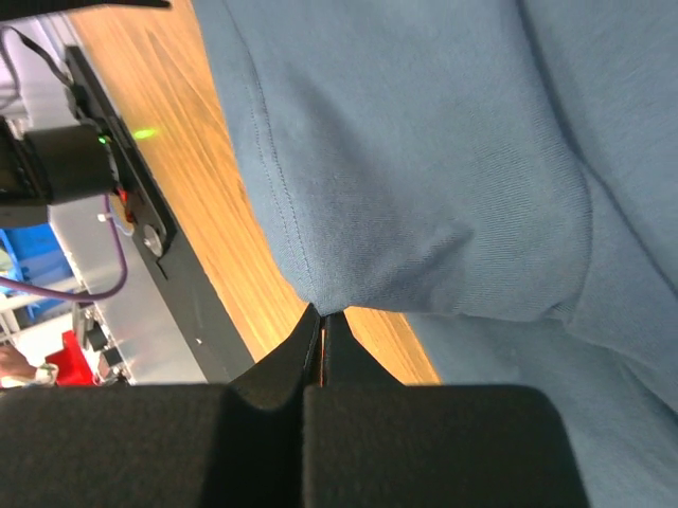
Operator: What depth does the camera see the spot at (379, 320) at?
Robot: I'd estimate 19.9 centimeters.
Operator: Need to know how much deeper the spot at (172, 146) is than the spot at (467, 123).
Robot: Around 16.8 centimeters deeper.
Operator: Say whether the spot at (234, 302) sits closer to the lens than the spot at (424, 336) does. Reply YES or NO.
Robot: NO
Operator: The spot at (79, 271) from the spot at (234, 302), distance?
Robot: That's roughly 57.4 centimeters.
Operator: What is the distance between the spot at (379, 320) and the spot at (467, 123), measured point to point?
Robot: It's about 10.2 centimeters.
